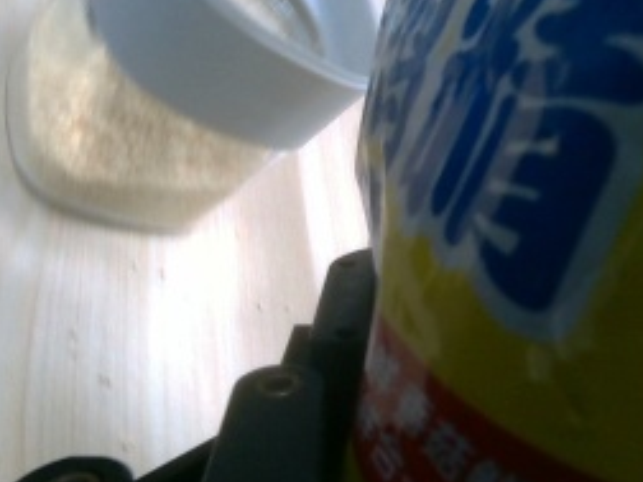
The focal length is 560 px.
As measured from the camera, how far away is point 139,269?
20.8 cm

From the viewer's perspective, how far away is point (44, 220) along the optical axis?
19.4 cm

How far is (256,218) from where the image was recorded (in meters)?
0.259

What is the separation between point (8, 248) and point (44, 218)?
16 millimetres

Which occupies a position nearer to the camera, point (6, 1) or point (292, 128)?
point (292, 128)

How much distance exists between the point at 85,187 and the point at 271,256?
0.082 metres

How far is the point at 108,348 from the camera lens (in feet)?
0.619

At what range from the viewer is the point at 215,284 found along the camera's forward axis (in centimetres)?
22.8

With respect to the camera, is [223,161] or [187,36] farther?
[223,161]

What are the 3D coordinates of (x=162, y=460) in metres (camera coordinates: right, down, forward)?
(-0.051, 0.071, 0.184)

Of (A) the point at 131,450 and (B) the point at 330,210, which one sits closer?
(A) the point at 131,450

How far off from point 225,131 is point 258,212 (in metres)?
0.096

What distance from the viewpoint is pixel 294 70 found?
5.72 inches

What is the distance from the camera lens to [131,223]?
0.214 meters

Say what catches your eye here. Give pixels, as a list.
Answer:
- jar (133,159)

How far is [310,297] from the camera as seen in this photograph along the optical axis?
0.260 meters

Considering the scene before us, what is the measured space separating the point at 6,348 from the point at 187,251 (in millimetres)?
72

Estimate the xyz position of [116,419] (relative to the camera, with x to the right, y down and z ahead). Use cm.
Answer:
(-6.3, 5.6, 18.1)
